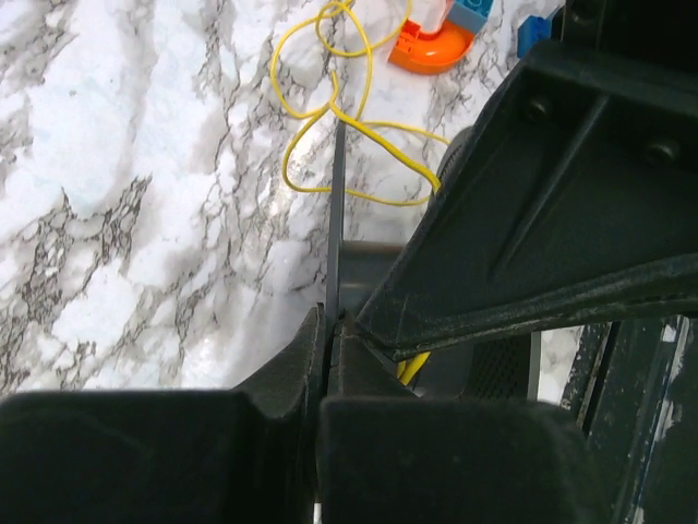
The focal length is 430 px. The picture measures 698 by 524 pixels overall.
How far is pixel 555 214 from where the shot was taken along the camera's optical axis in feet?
0.343

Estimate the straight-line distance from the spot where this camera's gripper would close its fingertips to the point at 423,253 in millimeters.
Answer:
49

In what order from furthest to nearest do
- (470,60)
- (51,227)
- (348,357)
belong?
(470,60), (51,227), (348,357)

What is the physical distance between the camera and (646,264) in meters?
0.088

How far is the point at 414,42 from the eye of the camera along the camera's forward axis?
0.365 m

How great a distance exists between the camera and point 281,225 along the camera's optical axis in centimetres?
32.9

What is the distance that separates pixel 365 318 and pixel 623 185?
2.78 inches

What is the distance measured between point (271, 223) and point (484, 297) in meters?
0.246

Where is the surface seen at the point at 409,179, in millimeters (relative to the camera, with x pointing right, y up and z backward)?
(48, 74, -360)

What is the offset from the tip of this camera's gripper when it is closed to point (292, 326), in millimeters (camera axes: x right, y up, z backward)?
(-38, -26, -171)

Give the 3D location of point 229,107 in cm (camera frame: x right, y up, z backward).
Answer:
(-9.6, 12.5, -33.4)

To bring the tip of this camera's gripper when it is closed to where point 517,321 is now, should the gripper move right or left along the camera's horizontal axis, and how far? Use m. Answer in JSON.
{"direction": "right", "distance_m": 0.046}

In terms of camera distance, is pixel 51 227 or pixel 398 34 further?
pixel 398 34

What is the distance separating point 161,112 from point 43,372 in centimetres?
20.0

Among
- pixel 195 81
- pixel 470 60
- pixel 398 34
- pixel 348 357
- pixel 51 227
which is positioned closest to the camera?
pixel 348 357

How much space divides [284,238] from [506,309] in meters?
0.246

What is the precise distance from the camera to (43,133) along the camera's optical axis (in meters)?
0.300

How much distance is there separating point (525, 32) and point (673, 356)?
1.095ft

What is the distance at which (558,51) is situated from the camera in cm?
10.3

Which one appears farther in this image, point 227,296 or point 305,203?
point 305,203

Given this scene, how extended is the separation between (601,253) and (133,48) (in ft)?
1.174

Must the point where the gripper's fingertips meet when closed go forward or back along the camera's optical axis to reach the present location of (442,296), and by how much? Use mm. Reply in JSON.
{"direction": "back", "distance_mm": 40}

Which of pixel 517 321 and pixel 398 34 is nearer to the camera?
pixel 517 321

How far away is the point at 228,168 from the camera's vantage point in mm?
326

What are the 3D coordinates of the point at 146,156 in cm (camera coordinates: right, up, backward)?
(-15.2, 8.2, -31.4)

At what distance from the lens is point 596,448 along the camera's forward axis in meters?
0.365

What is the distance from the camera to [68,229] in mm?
294
